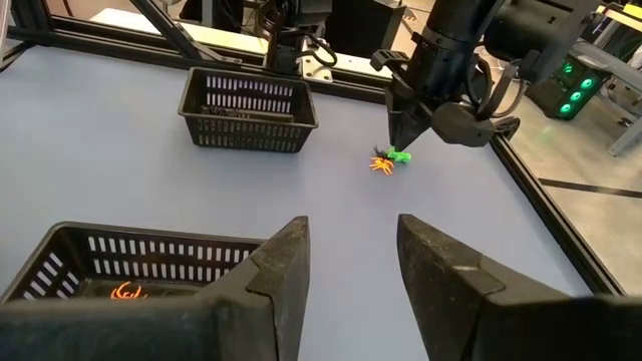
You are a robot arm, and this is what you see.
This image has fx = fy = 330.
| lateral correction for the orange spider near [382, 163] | right |
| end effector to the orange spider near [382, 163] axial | 12.8 in |
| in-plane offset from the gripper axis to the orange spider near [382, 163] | right by 2.9 in; down by 3.2 in |
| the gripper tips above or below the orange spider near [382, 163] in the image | below |
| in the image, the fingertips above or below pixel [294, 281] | above |
